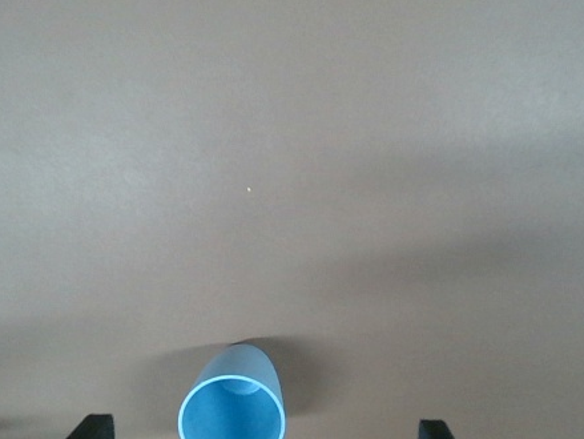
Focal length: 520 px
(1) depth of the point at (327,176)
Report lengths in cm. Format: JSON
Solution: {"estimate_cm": 46.3}
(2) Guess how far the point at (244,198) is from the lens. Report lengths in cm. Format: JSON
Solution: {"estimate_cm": 46.3}
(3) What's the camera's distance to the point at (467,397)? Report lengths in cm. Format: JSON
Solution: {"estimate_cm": 48.6}
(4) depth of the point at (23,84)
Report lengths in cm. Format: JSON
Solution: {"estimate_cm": 45.0}
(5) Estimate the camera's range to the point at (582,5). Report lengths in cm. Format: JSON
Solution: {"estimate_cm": 45.3}
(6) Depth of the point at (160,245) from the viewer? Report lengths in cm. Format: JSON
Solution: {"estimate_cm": 46.6}
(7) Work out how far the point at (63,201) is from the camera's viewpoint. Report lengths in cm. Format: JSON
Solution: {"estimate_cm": 46.0}
